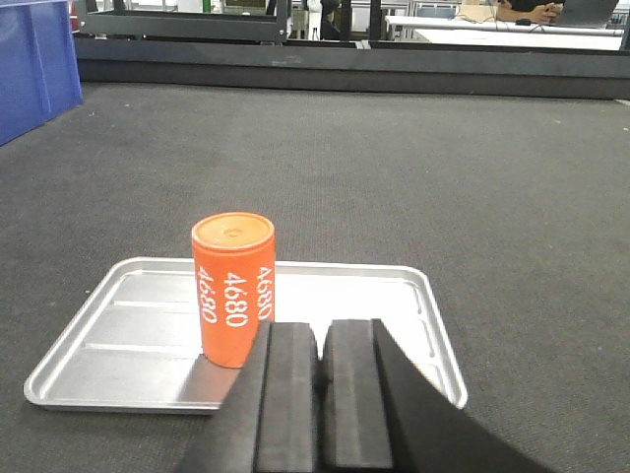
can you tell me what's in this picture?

an orange cylinder with numbers printed on it stands in a shallow silver tray on a dark grey surface, with dark gripper fingers reaching in from the bottom and part of something blue at the left edge.

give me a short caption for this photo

orange cylinder in a silver tray

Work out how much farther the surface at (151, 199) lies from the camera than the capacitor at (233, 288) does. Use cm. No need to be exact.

23 cm

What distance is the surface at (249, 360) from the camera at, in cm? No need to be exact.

10 cm

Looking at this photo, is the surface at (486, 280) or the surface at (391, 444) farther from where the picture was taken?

the surface at (486, 280)

